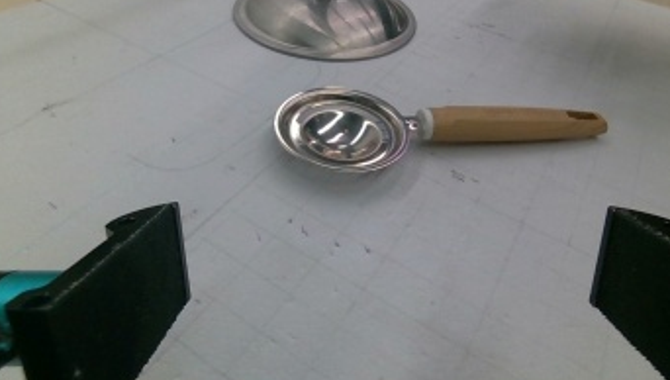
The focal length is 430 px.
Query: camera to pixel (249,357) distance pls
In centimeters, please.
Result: about 15.4 cm
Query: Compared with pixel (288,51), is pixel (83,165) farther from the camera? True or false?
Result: false
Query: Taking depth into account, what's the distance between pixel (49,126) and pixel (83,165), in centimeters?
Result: about 4.0 cm
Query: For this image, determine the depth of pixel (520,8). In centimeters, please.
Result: about 40.0 cm
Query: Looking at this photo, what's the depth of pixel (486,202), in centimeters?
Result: about 22.0 cm
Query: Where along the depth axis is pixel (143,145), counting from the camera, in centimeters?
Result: about 22.9 cm
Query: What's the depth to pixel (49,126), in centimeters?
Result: about 23.3 cm
